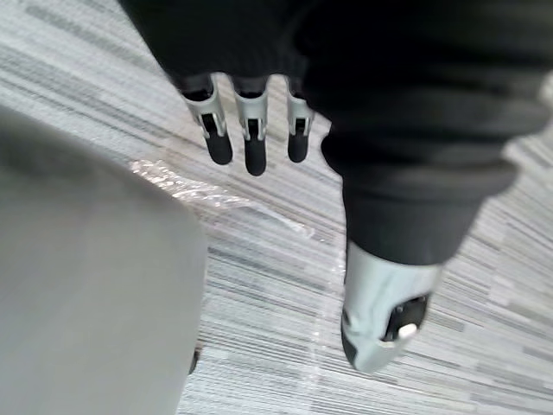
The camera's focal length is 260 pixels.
What is the distance between the spot at pixel (216, 64) and the spot at pixel (267, 297), measured point to point?
[A] 58.7 centimeters
[B] 114.1 centimeters
Answer:
[A] 58.7 centimeters
distance from the spot at pixel (194, 143) to the spot at pixel (294, 168)?
[A] 10.6 centimeters
[B] 35.5 centimeters
[C] 15.8 centimeters
[D] 23.7 centimeters
Answer:
[D] 23.7 centimeters
Looking at this photo, is the spot at pixel (216, 64) or the spot at pixel (294, 168) farther from where the picture was taken?
[A] the spot at pixel (216, 64)
[B] the spot at pixel (294, 168)
Answer:
[B] the spot at pixel (294, 168)
